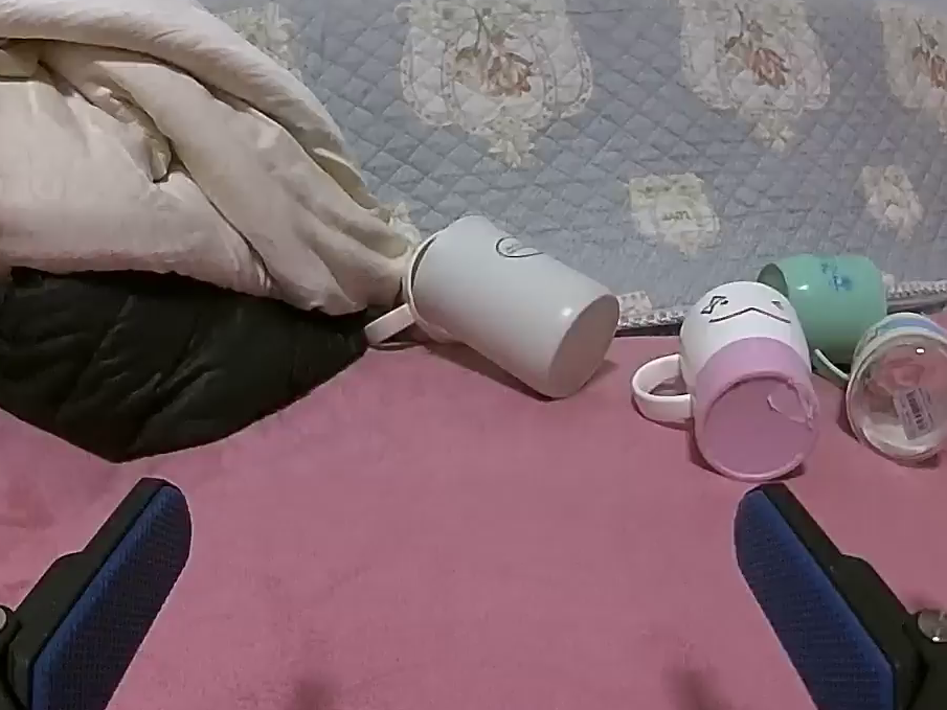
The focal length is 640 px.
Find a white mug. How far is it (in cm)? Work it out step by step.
Position in the image: (475, 285)
Edge pixels: (405, 273), (613, 336)
Size in pixels = sqrt((613 - 405)^2 + (336 - 273)^2) = 217 px
Real size ≈ 13.8 cm
Distance = focal length * real size / size in pixels = 640 * 13.8 / 217 = 40.7 cm
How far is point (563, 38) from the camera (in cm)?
61.0
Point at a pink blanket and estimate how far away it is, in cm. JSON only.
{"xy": [458, 687], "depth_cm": 16.6}
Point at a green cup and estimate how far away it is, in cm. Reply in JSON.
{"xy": [836, 295], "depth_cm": 42.4}
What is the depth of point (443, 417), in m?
0.353
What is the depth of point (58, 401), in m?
0.298
